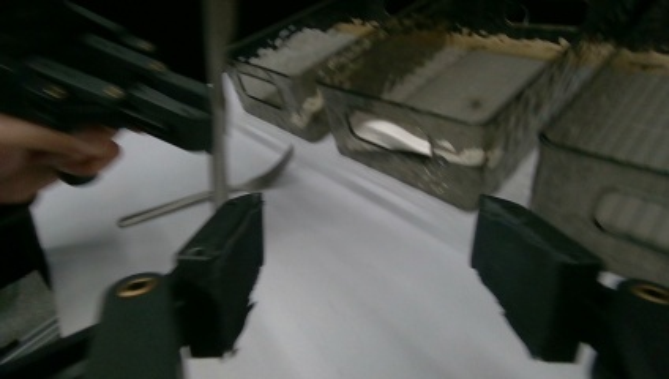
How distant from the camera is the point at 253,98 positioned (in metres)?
0.401

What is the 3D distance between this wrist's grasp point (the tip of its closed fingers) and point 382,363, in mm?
116

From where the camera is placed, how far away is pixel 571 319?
0.214 ft

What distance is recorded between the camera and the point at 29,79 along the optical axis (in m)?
0.154

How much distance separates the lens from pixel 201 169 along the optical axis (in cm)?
37.3

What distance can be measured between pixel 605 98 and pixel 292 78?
25.7 centimetres

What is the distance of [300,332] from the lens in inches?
8.27

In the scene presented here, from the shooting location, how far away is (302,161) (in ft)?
1.115

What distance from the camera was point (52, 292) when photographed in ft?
0.957

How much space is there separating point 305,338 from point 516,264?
0.528ft

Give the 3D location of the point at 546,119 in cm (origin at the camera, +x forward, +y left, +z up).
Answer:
(26.7, -16.6, 5.5)

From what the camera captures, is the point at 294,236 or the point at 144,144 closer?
the point at 294,236

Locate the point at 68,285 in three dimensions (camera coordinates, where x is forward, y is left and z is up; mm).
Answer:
(289, 225, -81)

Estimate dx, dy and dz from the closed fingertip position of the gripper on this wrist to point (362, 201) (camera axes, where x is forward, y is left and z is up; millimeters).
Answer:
(169, -14, -3)

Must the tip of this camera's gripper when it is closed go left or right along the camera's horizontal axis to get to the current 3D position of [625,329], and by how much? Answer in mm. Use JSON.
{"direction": "right", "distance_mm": 39}

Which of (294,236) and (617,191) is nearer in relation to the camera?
(617,191)

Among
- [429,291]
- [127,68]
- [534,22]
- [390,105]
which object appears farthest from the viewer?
[534,22]

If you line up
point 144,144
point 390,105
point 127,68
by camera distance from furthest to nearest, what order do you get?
point 144,144, point 390,105, point 127,68

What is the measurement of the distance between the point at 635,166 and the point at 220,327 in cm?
17.7

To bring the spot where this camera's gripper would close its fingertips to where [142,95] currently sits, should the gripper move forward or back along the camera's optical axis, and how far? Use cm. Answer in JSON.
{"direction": "forward", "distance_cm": 4.9}

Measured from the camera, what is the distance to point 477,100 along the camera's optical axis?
34.8 centimetres

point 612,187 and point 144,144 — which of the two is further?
point 144,144

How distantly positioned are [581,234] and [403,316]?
0.110 metres

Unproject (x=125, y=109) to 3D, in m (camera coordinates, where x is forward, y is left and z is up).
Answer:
(0.164, 0.100, 0.038)

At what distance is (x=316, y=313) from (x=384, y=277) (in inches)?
1.95

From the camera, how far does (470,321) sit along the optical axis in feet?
0.627

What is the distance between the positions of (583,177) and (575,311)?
0.133 metres
